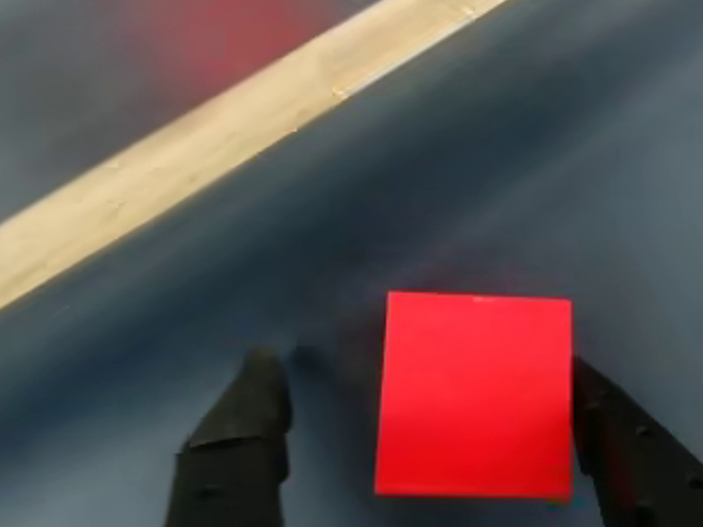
<question>Work out how far point x=688, y=295 is from point x=679, y=284. In m, please. Tell me briefly.</question>
<answer>0.003 m</answer>
<question>Tell me the distance between the camera and point x=679, y=284. In m, please. Tell me briefly.</question>
<answer>That's 0.124 m.</answer>
<question>Distance, point x=313, y=353 to point x=224, y=286, in m? Tell me briefly.</question>
<answer>The distance is about 0.028 m.</answer>
<question>depth from camera for point x=313, y=353
In m, please. Tell me briefly.</question>
<answer>The depth is 0.140 m.</answer>
<question>If I'm looking through this camera, how far away is point x=688, y=295, in m? Tell me briefly.</question>
<answer>Maybe 0.124 m.</answer>
<question>Guess how far point x=224, y=286 is from the lens. In m, please. Tell me briefly.</question>
<answer>It's about 0.146 m away.</answer>
